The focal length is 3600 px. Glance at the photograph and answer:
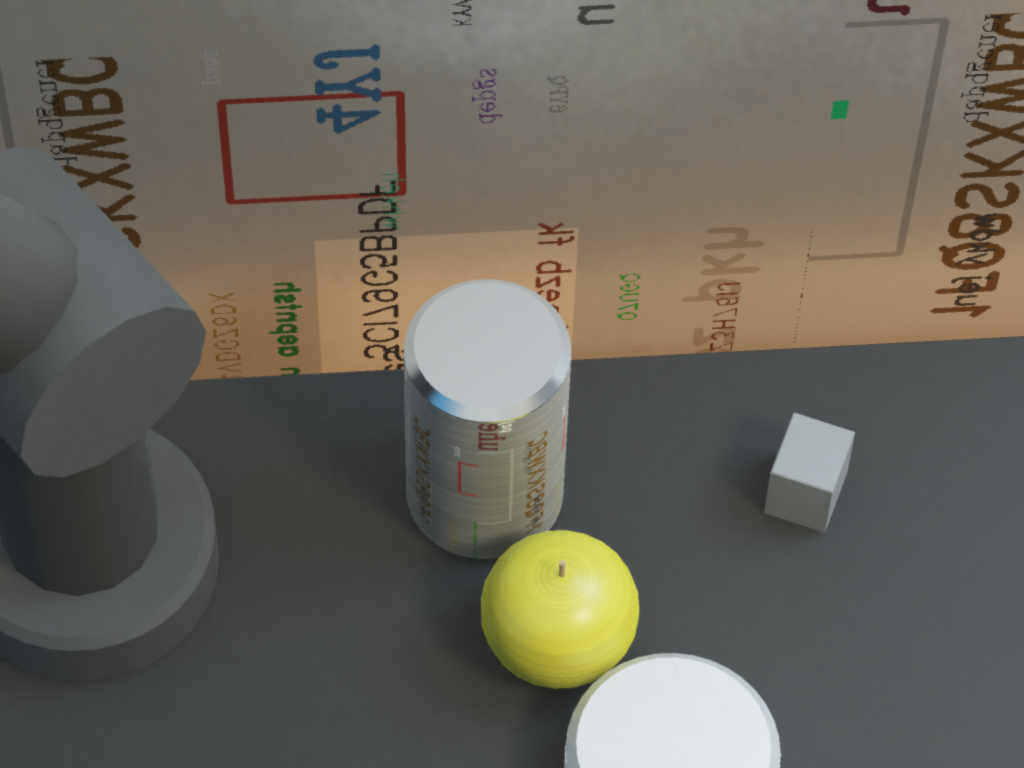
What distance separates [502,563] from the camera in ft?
4.753

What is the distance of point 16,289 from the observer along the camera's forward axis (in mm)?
1247

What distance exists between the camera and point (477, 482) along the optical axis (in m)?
1.443

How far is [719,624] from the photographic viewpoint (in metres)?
1.490

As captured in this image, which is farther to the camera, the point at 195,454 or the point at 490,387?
the point at 195,454

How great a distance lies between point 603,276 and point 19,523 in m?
0.304

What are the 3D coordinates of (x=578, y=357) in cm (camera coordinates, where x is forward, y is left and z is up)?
(163.7, -3.0, 1.2)

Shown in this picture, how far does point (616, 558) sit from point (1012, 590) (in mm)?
174

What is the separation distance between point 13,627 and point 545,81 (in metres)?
0.307

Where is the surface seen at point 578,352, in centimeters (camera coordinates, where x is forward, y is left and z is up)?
(163.3, -3.0, 1.4)

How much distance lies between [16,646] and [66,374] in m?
0.212

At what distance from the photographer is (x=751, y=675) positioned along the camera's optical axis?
1.478 m

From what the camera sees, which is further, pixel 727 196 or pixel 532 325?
pixel 727 196

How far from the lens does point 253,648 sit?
58.31 inches

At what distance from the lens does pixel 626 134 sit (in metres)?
1.488

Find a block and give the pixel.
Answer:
(809, 472)

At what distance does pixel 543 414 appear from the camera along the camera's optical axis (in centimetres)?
141.4

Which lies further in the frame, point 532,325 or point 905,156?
point 905,156
